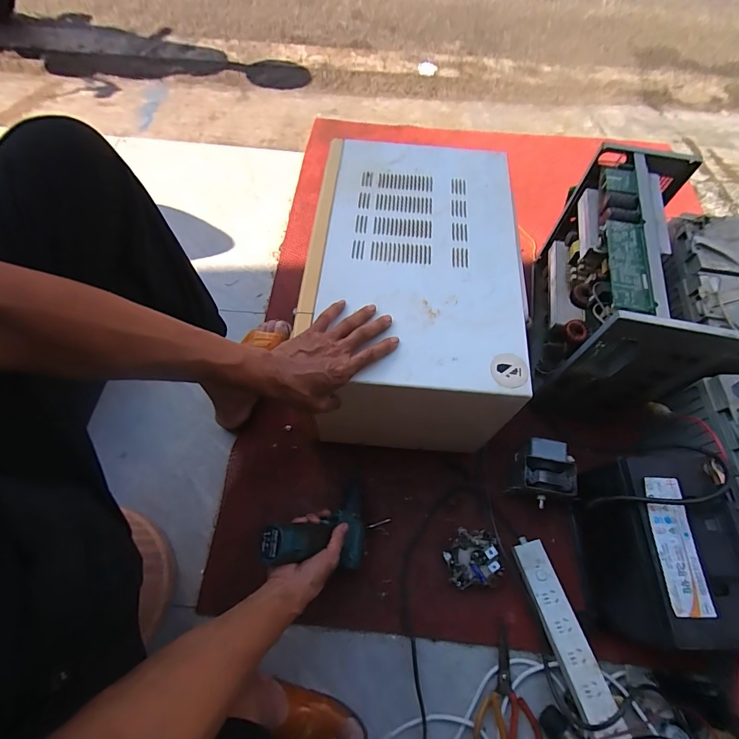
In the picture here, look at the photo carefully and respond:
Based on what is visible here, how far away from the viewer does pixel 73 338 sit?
33.0 centimetres

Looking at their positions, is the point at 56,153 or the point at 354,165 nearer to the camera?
the point at 56,153

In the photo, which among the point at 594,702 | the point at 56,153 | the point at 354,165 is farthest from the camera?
the point at 354,165

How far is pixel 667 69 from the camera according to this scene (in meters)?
1.500

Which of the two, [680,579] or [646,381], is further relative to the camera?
[646,381]

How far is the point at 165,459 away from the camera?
0.776 meters

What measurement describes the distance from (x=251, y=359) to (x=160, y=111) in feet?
4.291

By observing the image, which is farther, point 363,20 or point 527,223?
point 363,20

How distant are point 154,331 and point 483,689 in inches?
28.00

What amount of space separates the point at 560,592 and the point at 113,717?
62.3 cm

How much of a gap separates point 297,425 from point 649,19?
2.193 meters

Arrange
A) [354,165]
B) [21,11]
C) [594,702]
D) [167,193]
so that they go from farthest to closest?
1. [21,11]
2. [167,193]
3. [354,165]
4. [594,702]

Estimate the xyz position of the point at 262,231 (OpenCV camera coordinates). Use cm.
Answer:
(-28.5, -36.6, 106.0)

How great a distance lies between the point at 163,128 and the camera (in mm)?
1247

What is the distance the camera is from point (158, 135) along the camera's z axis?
1.239m

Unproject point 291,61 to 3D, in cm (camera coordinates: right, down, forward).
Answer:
(-29.7, -116.8, 152.5)

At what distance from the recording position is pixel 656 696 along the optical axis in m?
0.584

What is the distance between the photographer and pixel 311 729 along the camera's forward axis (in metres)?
0.550

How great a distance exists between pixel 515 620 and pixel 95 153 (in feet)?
3.003

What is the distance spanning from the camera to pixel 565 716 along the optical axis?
22.87 inches

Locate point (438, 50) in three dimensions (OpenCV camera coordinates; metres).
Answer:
(0.277, -1.268, 1.585)

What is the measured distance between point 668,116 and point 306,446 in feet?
5.559

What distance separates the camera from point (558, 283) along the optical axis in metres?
0.822
